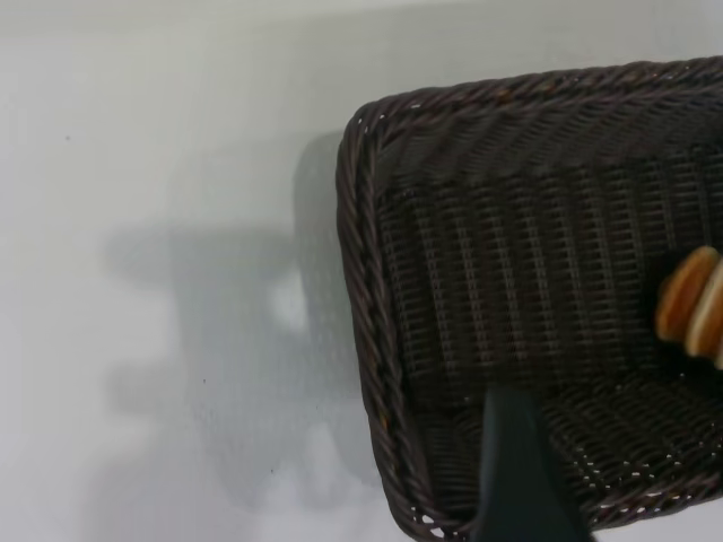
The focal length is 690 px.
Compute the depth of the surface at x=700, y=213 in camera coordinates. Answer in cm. Around 41.2cm
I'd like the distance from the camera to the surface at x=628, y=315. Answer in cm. Around 40.3cm
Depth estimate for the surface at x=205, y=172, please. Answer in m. Around 0.372m
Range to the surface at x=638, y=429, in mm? Around 352mm
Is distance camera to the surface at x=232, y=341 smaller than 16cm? No
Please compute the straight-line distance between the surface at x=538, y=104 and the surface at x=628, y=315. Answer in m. Around 0.157m
